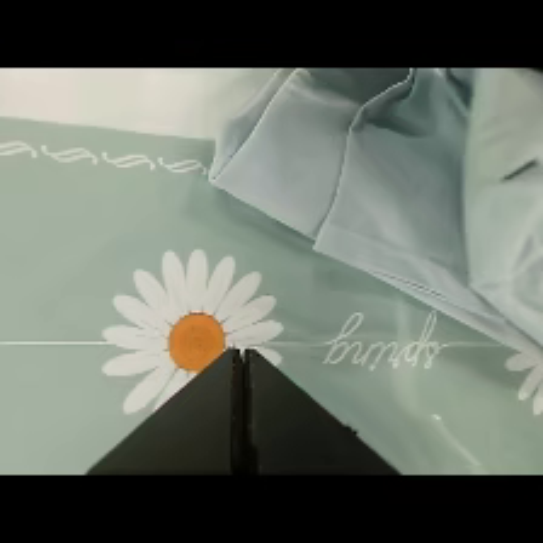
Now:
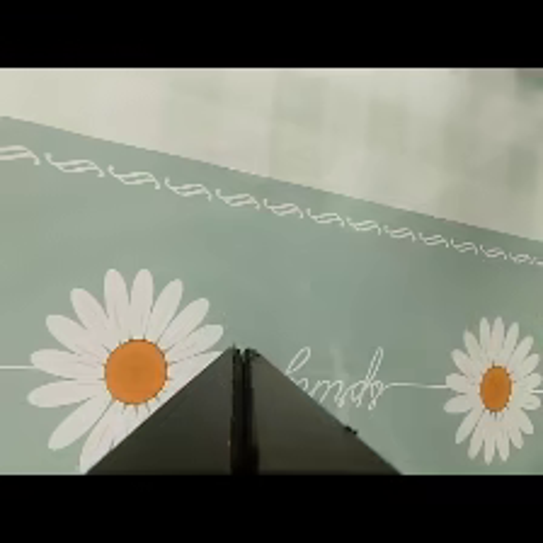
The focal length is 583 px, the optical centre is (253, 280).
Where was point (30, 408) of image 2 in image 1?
[104, 378]
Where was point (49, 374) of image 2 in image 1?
[119, 347]
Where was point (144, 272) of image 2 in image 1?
[197, 252]
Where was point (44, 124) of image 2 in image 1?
[98, 124]
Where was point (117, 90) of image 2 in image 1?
[161, 85]
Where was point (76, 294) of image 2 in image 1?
[138, 275]
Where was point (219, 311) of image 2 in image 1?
[270, 283]
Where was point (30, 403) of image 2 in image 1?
[104, 374]
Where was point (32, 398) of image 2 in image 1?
[106, 370]
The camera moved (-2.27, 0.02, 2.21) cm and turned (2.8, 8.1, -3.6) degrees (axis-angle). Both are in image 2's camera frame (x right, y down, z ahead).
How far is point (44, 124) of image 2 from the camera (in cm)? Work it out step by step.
Same point in image 1: (98, 124)
Lens distortion: small
Corrected for the turn = (98, 124) rotated by (-2.8, -8.1, 3.6) degrees = (18, 135)
Disparity in x = 18 - 44 = -26 px
Pixels from centre = 18 - 253 = -235 px
Depth = (focal length · move right - pixels from centre · move ahead) / disparity = (583 · (-2.27) - (-235) · 2.21) / (-26) = (-1323.41 - (-519.35)) / (-26) = -804.06 / (-26) = 30.9 cm
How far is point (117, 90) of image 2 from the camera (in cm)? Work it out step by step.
Same point in image 1: (161, 85)
Lens distortion: small
Corrected for the turn = (161, 85) rotated by (-2.8, -8.1, 3.6) degrees = (88, 103)
Disparity in x = 88 - 117 = -29 px
Pixels from centre = 88 - 253 = -165 px
Depth = (focal length · move right - pixels from centre · move ahead) / disparity = (583 · (-2.27) - (-165) · 2.21) / (-29) = (-1323.41 - (-364.65)) / (-29) = -958.76 / (-29) = 33.1 cm
